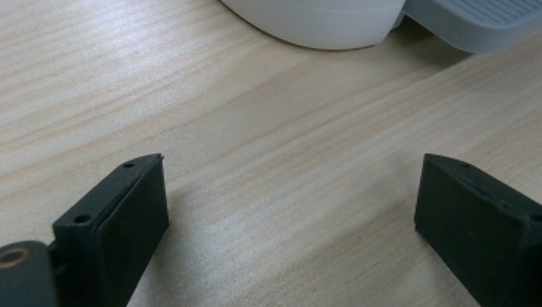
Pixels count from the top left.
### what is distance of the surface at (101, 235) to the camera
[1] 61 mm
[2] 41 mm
1

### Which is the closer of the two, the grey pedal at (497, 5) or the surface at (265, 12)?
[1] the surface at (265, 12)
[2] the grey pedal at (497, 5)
2

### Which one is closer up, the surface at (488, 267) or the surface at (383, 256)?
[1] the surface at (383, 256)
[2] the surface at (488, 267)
2

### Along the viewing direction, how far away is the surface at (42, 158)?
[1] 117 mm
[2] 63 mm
1

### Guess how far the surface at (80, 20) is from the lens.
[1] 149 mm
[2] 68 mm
1

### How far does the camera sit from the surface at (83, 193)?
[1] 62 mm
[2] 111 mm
2

